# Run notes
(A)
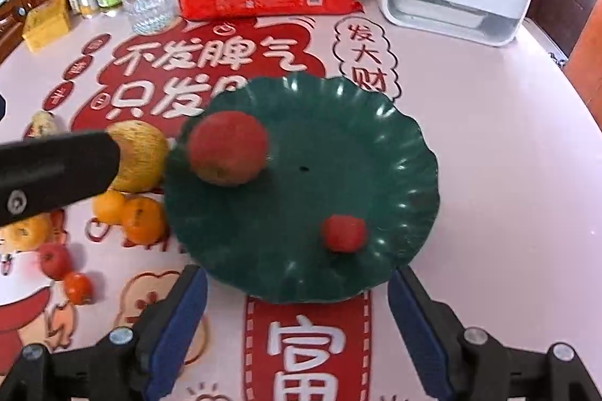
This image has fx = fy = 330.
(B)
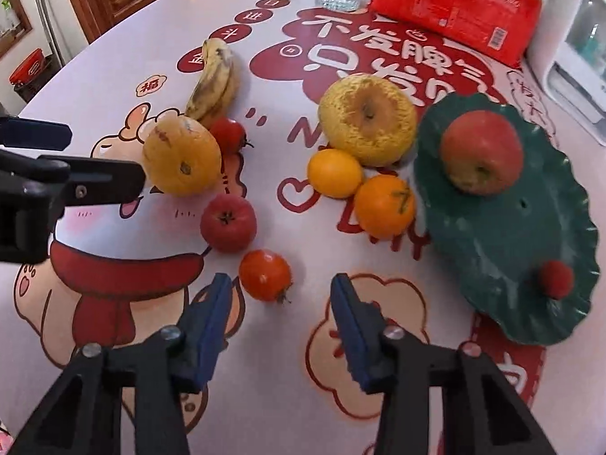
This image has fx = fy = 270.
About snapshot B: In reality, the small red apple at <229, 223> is 33 millimetres wide.
